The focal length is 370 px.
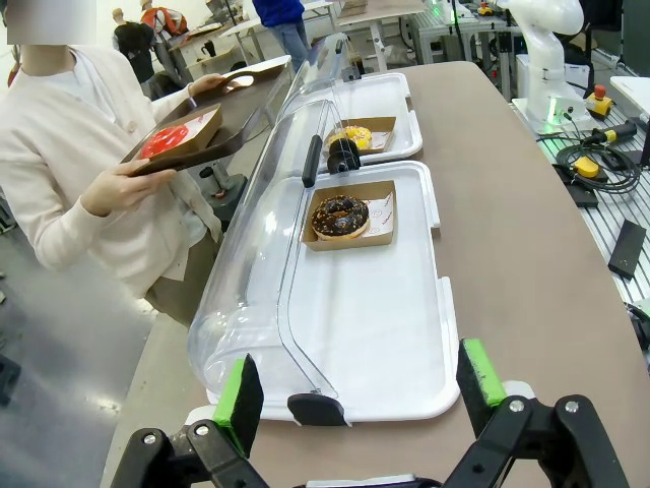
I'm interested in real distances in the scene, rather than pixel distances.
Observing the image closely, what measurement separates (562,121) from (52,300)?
10.337 ft

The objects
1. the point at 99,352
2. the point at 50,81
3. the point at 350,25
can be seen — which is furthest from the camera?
the point at 350,25

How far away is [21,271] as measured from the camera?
2.700 metres

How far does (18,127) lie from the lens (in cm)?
42.8

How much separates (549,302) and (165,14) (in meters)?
4.707

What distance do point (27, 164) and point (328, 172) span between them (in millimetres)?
544

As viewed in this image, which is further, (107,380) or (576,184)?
(107,380)

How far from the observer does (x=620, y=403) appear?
0.959ft

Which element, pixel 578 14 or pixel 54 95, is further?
pixel 578 14

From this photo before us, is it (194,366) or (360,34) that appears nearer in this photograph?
(194,366)

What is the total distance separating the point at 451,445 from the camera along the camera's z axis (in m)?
0.333

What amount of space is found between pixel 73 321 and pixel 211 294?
7.596 ft

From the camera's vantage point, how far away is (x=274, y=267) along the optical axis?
31.7 centimetres

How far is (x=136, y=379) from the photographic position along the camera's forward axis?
5.163ft

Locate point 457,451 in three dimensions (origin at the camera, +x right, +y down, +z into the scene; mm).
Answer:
(139, 211, 327)

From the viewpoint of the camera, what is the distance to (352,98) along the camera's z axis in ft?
3.095

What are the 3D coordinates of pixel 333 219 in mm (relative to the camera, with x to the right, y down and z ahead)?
(15, -47, 579)

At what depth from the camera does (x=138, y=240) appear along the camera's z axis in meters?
0.654

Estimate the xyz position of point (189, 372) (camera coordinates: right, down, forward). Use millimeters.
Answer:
(-606, 555, 1527)

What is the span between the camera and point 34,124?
45.0 cm

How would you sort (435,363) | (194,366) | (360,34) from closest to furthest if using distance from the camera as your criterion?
(194,366), (435,363), (360,34)

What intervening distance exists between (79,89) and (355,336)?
2.052ft

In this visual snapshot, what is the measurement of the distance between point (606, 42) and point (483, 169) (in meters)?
4.111
